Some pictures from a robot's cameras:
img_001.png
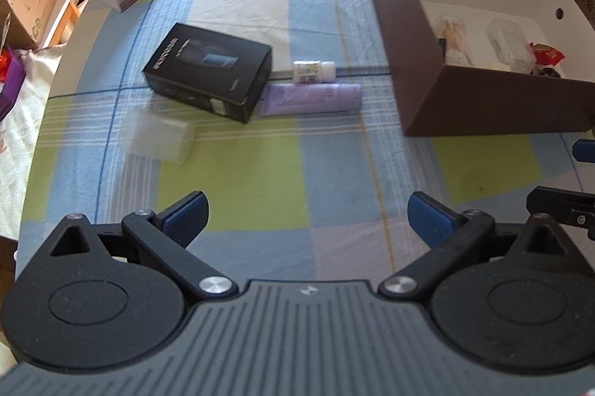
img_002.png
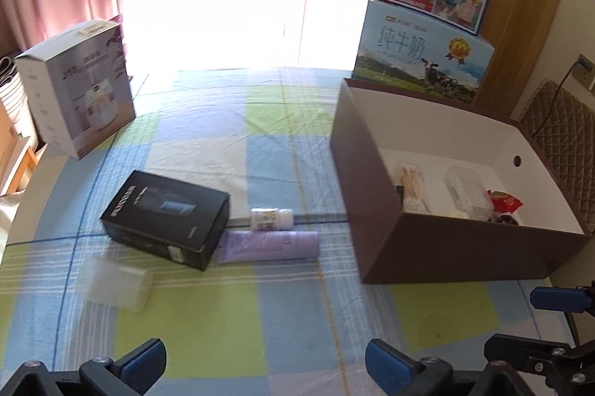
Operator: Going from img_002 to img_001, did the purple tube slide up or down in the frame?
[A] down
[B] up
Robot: B
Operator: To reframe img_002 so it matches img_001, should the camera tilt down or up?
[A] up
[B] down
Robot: B
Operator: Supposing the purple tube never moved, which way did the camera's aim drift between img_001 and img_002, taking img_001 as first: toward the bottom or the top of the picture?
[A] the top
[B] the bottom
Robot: A
